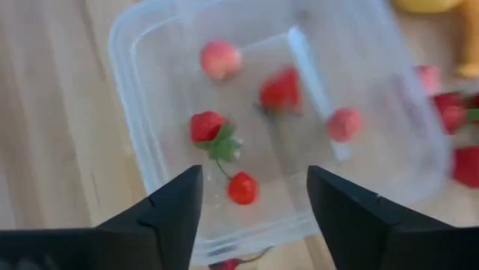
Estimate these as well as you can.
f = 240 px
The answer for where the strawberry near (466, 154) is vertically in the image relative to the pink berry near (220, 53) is down.
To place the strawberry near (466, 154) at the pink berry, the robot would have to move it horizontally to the left in the image.
